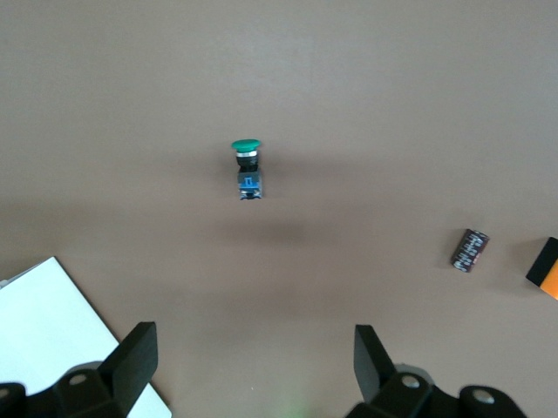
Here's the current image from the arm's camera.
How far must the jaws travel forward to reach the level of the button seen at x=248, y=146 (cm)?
Approximately 29 centimetres
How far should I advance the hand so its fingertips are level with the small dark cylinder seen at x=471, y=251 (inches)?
Approximately 13 inches
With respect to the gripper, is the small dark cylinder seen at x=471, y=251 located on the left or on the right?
Right
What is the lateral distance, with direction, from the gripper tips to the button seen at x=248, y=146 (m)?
Left: 0.03 metres
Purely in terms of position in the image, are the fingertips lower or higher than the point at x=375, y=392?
Higher
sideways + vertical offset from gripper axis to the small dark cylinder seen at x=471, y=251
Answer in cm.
Right: 30 centimetres and down: 4 centimetres
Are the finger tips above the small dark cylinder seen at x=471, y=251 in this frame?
No
